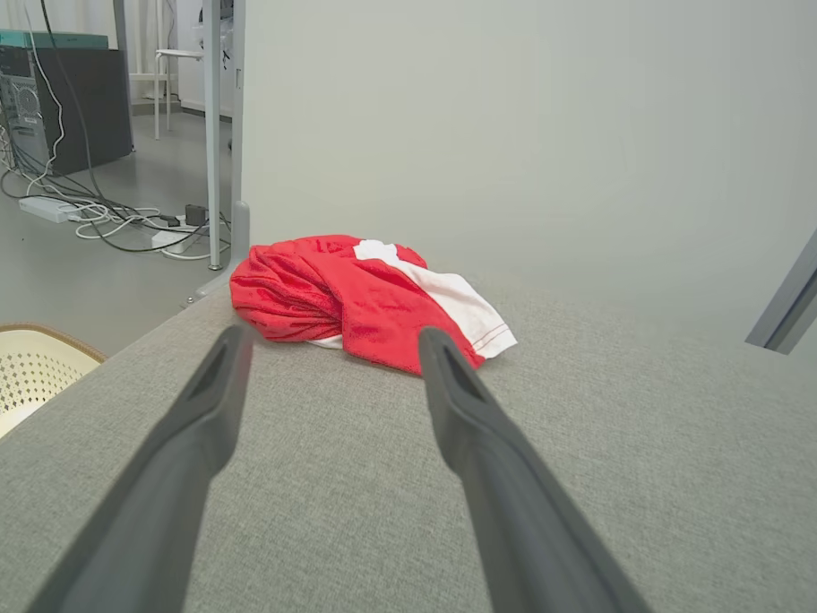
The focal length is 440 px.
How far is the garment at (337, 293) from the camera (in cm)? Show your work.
Real size ≈ 22.1 cm
Edge pixels: (235, 269), (512, 334)
Size in pixels = √((512 − 235)² + (334 − 269)²) = 285 px
Distance = focal length × real size / size in pixels = 440 × 22.1 / 285 = 34.1 cm
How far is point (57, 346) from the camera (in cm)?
64.8
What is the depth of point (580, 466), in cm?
25.1
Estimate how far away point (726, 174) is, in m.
0.60
